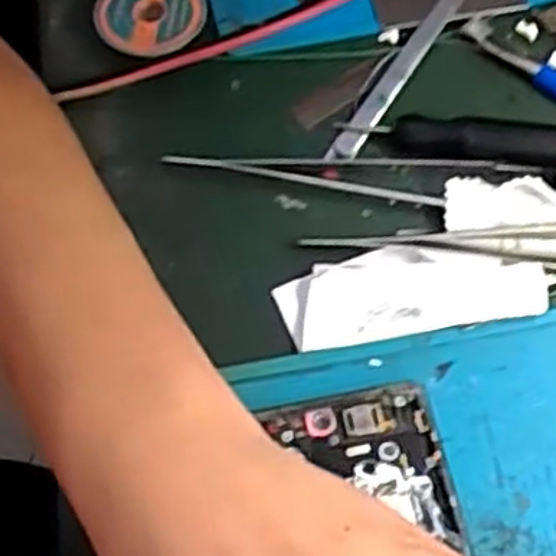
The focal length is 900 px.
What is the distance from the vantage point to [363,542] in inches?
9.50

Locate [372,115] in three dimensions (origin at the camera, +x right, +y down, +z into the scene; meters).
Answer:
(0.038, -0.065, 0.357)

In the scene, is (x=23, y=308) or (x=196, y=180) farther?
(x=196, y=180)

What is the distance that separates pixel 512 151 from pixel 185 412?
169 mm

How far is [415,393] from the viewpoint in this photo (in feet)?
1.015

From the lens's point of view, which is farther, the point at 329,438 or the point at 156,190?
the point at 156,190

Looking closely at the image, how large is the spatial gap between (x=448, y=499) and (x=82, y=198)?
156mm

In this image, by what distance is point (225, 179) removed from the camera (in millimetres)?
348

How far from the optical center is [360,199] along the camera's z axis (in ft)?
1.125

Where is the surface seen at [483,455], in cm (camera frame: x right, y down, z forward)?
(7.0, 6.1, 30.9)

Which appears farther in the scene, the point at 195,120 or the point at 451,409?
the point at 195,120

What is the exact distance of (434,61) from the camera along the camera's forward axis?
0.365 meters

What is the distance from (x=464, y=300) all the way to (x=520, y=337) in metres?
0.024

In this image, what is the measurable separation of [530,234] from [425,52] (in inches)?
3.55

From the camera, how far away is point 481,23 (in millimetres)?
372

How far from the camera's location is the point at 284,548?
0.234m

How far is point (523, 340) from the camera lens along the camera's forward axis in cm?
32.1

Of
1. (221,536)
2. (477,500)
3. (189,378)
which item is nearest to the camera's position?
(221,536)

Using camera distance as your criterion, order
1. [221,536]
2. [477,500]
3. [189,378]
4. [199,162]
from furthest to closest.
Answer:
[199,162] > [477,500] > [189,378] > [221,536]

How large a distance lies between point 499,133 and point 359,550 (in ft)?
0.571

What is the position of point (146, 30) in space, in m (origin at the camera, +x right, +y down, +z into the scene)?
(-0.054, -0.101, 0.362)

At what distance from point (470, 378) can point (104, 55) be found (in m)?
0.194

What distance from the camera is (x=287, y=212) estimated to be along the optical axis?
0.347 meters
